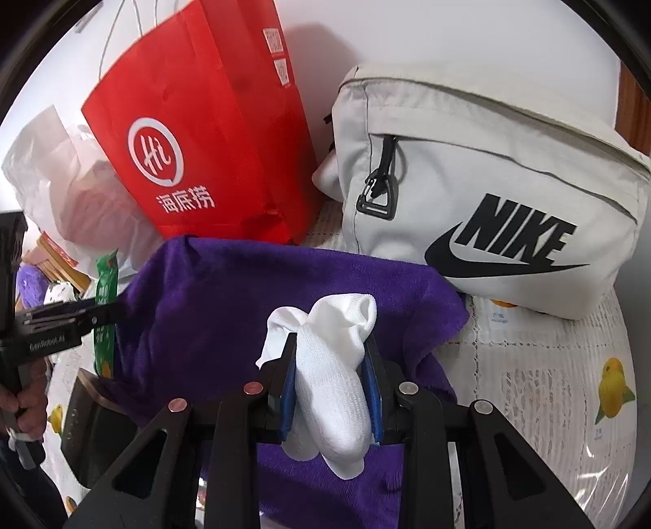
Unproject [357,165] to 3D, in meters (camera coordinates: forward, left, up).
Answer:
(0.192, -0.022, 0.092)

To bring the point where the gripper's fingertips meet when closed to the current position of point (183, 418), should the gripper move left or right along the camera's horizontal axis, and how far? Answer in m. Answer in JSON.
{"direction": "left", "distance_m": 0.044}

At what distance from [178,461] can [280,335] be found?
0.085 metres

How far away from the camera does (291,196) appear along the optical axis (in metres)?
0.239

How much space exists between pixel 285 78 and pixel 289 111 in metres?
0.037

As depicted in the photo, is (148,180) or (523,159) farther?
(148,180)

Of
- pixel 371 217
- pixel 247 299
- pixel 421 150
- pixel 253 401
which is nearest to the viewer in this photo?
pixel 253 401

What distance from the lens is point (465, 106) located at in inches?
4.83

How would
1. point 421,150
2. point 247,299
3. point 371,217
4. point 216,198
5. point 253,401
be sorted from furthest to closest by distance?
point 247,299
point 216,198
point 371,217
point 421,150
point 253,401

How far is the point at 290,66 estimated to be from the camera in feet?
0.615

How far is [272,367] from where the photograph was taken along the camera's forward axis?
87mm

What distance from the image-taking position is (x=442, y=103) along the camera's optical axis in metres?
0.129

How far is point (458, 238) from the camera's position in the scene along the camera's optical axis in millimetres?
162

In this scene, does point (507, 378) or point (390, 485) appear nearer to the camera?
point (390, 485)

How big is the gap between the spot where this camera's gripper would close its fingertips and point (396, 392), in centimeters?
6.0

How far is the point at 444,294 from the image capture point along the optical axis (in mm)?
173

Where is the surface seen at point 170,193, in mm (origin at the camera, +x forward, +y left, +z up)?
(225, 177, 92)

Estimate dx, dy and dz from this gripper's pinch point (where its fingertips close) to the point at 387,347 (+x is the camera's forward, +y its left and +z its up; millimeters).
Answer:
(57, -43, -18)

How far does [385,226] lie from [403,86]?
11.1 cm

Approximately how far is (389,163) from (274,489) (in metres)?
0.255

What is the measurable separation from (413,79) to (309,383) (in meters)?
0.193

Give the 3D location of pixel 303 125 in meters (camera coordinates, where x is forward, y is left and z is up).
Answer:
(0.238, 0.030, 0.166)

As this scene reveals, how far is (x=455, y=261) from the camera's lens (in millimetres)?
173

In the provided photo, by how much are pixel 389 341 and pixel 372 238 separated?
0.278 ft

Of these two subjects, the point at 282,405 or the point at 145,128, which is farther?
the point at 145,128

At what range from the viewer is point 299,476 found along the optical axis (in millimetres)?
137

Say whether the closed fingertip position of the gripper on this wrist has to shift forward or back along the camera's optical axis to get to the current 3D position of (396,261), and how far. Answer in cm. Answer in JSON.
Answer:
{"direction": "forward", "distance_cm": 7.0}
